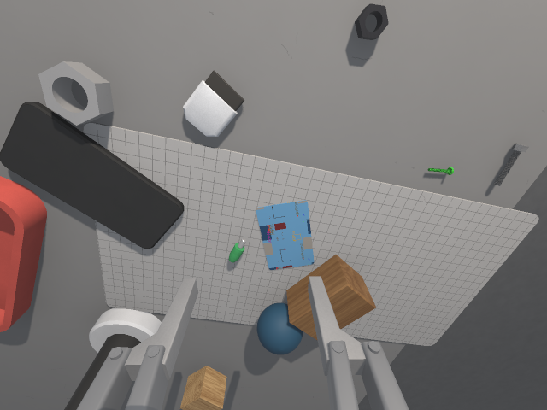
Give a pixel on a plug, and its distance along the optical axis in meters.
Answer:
(237, 251), 0.265 meters

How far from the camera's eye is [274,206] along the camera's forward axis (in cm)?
25.3

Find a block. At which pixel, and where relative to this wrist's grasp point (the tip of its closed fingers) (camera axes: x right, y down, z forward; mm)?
(340, 294), offset (80, 44, 106)

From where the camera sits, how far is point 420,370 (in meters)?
1.745

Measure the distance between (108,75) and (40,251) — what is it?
0.714ft

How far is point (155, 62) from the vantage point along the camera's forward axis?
19.4 cm

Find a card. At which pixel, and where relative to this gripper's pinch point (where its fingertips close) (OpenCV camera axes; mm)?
(286,234), offset (26, -14, 127)

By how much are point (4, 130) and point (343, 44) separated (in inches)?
11.65

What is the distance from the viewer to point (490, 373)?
178.9 centimetres

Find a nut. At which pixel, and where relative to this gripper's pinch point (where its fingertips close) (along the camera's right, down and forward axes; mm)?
(65, 97), offset (-153, -131, 52)

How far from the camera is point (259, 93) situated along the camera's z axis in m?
0.206

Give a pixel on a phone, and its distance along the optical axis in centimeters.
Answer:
(87,176), 22.5 centimeters

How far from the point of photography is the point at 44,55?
0.190 meters

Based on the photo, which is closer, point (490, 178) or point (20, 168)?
point (20, 168)

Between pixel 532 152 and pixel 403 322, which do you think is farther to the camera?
pixel 403 322

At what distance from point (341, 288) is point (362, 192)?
98 millimetres

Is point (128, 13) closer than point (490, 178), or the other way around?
point (128, 13)

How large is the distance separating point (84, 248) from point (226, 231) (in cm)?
16.4

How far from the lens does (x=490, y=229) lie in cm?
27.5

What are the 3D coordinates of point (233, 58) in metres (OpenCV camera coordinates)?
(-0.031, -0.116, 0.194)

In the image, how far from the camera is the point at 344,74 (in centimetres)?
20.1

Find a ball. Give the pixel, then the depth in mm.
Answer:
(278,330), 275 mm

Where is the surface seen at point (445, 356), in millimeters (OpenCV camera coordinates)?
(1170, 1031, 1673)
